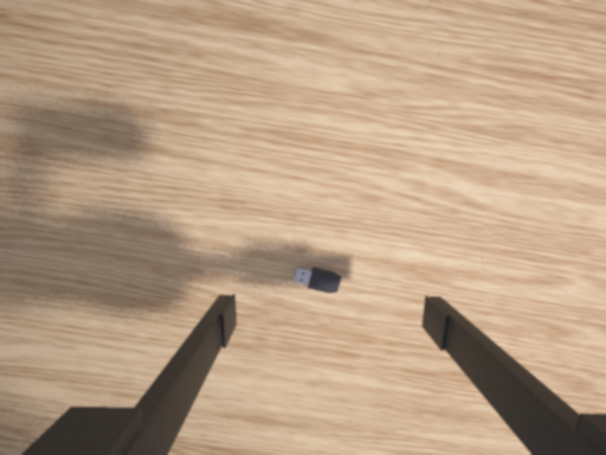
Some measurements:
- the plug seen at (318, 279) depth estimate (cm): 18.2
- the surface at (476, 296) to the plug seen at (318, 279) dist (cm): 13.0
- lens-to-surface at (524, 135) distance (cm): 16.9
- the surface at (202, 95) distance to camera (cm): 16.6
- the surface at (98, 188)–the surface at (143, 244) distance (cm): 5.2
- estimated 3D distance, the surface at (202, 95) to the surface at (376, 307) (cm): 20.8
- line length the surface at (550, 325) to the surface at (524, 135) (cm): 15.7
